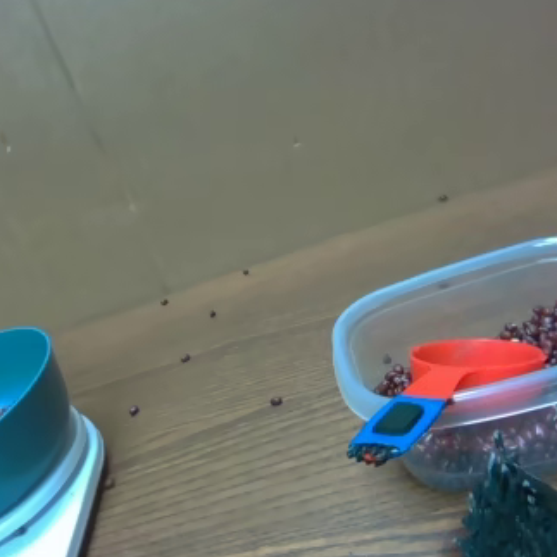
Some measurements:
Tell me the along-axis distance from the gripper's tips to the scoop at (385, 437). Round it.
10 centimeters
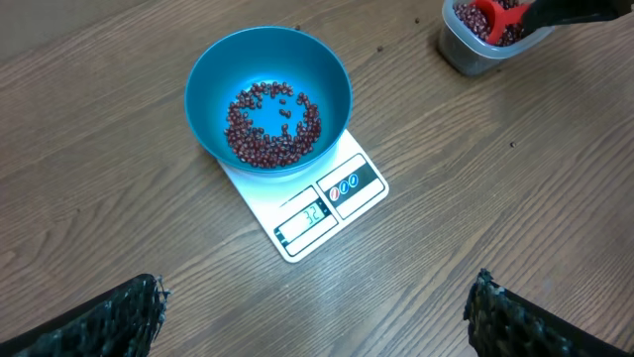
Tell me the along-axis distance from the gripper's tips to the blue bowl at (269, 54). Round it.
33 centimeters
